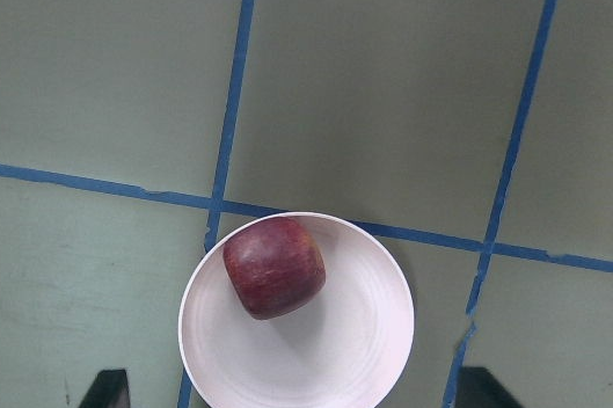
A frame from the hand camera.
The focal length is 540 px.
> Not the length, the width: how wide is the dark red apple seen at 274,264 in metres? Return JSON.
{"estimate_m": 0.068}
